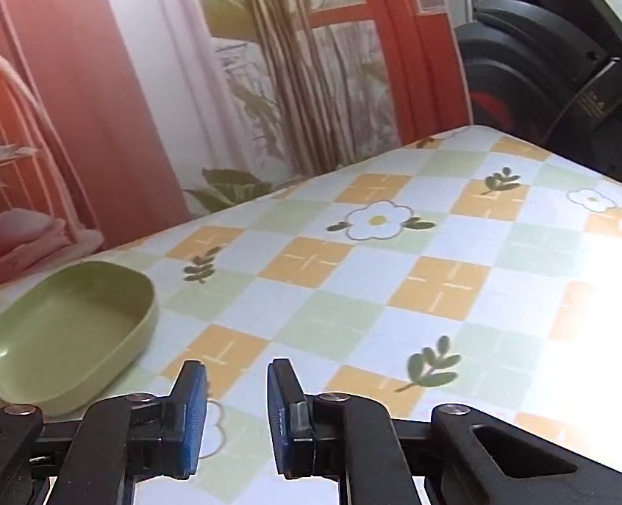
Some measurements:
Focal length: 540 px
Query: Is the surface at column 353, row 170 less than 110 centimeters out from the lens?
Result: yep
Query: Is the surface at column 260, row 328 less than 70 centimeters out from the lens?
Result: yep
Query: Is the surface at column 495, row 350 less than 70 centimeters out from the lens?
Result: yep
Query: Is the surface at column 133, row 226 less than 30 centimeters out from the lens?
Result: nope
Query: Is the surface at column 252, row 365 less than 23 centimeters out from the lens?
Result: nope
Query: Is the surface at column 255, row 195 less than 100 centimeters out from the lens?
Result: yep
